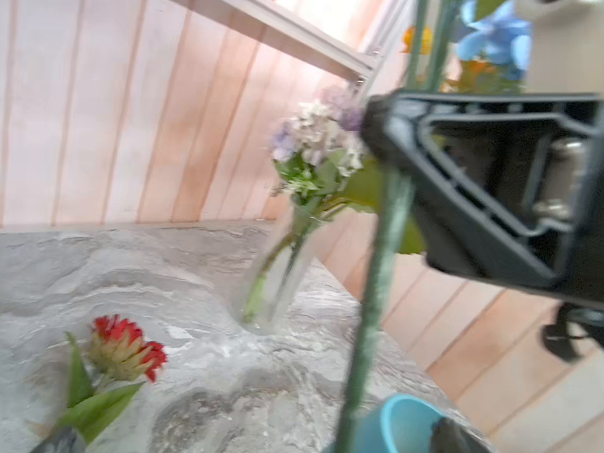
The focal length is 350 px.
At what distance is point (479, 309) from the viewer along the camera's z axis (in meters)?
0.71

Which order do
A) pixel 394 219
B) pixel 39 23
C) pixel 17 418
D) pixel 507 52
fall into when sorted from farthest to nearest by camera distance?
pixel 39 23, pixel 17 418, pixel 507 52, pixel 394 219

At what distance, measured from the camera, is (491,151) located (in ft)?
0.51

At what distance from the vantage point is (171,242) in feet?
1.97

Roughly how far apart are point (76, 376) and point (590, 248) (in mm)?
385

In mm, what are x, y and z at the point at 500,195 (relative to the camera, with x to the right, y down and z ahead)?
(75, -11, 149)

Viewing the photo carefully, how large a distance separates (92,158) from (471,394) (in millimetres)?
780

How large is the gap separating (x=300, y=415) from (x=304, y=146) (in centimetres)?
31.9

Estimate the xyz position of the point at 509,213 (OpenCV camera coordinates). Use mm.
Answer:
(76, -4, 144)

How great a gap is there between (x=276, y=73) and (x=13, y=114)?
1.408ft

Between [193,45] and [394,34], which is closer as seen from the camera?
[193,45]

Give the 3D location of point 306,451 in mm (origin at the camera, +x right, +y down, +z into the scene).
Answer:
(3, 252, 422)

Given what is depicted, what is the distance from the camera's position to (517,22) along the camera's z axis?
267 mm

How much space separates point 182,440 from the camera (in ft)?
1.16

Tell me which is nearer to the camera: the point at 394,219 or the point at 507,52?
the point at 394,219

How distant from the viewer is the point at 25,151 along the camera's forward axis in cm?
43.9

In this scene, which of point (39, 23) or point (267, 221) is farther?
point (267, 221)

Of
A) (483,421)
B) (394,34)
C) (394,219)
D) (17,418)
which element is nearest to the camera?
(394,219)

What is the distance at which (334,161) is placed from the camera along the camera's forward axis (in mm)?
401

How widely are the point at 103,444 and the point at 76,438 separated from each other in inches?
11.81

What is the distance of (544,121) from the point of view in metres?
0.14

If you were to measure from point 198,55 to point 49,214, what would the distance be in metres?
0.33

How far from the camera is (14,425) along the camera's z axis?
0.924ft
